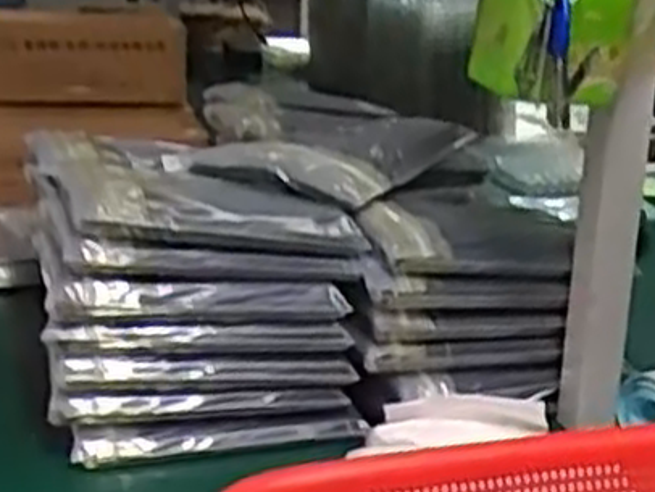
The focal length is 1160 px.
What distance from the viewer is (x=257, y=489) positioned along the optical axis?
544mm

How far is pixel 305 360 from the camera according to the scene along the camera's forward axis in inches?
29.91

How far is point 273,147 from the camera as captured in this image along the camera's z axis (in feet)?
2.81

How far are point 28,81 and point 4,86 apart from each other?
4.2 cm

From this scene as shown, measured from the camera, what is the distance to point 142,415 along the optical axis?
29.28 inches

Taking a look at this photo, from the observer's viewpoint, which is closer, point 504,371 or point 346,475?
point 346,475

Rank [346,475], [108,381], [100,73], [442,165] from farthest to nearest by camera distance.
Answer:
[100,73], [442,165], [108,381], [346,475]

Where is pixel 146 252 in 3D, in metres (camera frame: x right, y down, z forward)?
(-0.114, 0.004, 0.734)

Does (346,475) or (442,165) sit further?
(442,165)

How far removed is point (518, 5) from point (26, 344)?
0.66m

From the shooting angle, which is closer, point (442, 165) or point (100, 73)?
point (442, 165)

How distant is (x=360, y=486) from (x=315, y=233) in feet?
0.81

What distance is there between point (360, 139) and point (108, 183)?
0.23m

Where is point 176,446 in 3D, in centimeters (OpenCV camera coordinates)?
(-9.7, 12.8, 74.5)

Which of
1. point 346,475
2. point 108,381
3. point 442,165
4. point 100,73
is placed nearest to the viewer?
point 346,475

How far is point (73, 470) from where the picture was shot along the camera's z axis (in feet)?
2.40

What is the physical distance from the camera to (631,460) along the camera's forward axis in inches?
23.16

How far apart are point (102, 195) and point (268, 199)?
112 millimetres

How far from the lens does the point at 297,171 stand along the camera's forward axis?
2.721 feet

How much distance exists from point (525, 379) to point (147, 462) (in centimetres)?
26.3

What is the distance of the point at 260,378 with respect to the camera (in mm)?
758

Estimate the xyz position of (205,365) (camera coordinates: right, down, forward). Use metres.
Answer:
(-0.078, 0.077, 0.748)

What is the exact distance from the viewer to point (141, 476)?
2.449 ft
